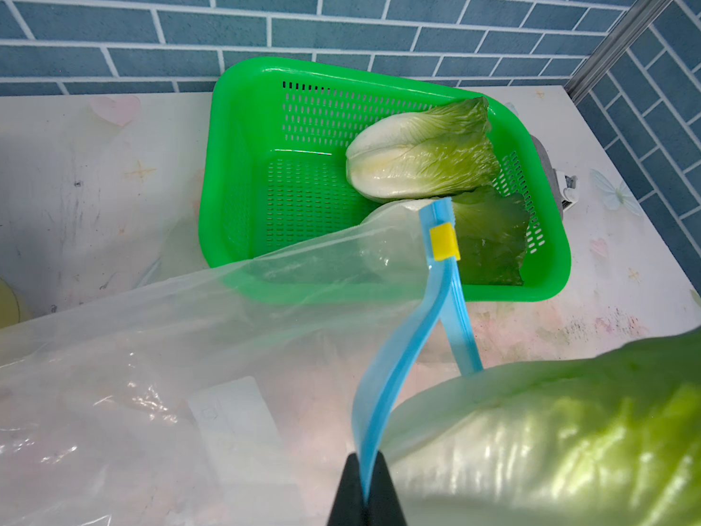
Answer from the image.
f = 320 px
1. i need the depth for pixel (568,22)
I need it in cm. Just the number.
53.0
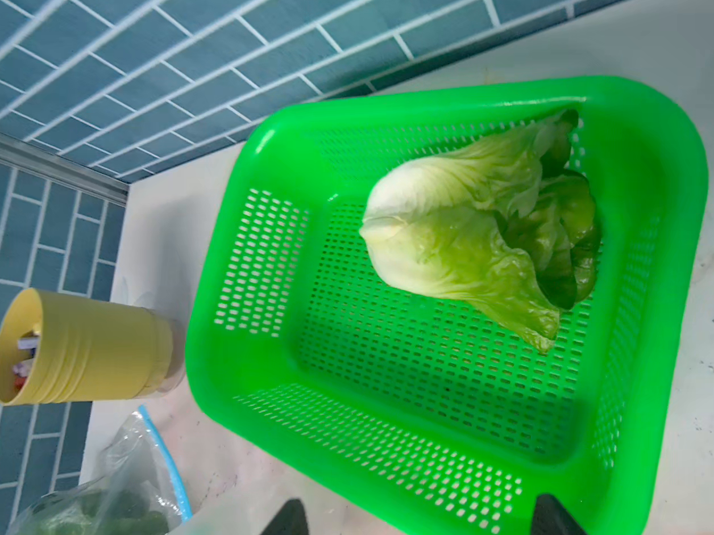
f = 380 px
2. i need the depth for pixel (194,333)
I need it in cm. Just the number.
38.4
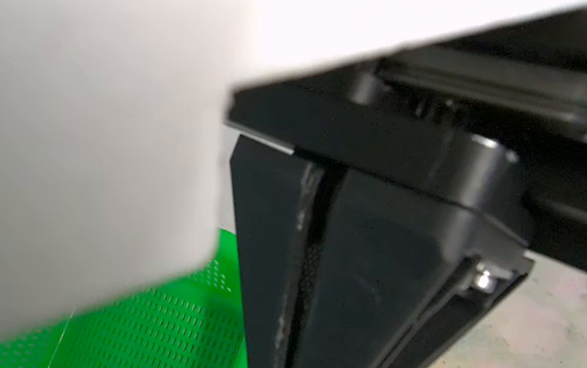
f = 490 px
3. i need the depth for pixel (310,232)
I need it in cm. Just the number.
9.6
